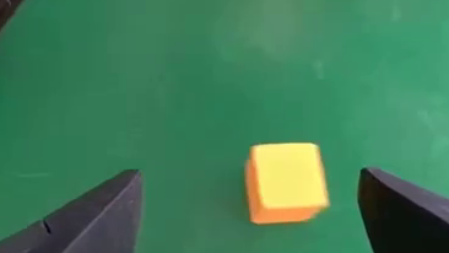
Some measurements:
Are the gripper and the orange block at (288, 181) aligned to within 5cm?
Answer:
yes
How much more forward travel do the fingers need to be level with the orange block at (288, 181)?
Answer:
6.1cm
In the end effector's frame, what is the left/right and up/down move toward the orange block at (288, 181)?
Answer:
right 1.8cm, then down 3.0cm
